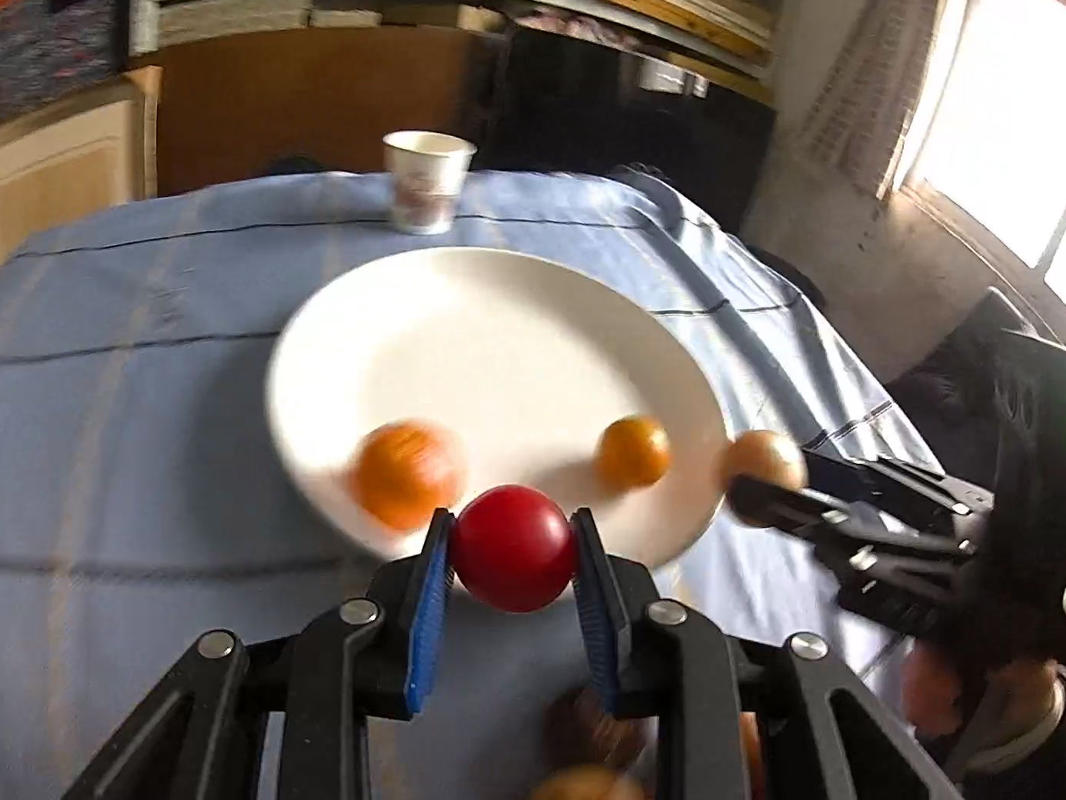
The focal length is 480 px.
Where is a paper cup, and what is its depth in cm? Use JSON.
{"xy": [429, 164], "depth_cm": 35.6}
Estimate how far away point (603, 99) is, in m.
1.056
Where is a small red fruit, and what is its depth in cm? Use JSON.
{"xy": [510, 544], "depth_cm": 10.3}
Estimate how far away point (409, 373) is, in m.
0.278
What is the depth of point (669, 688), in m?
0.059
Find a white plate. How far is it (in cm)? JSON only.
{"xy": [515, 352], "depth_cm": 31.2}
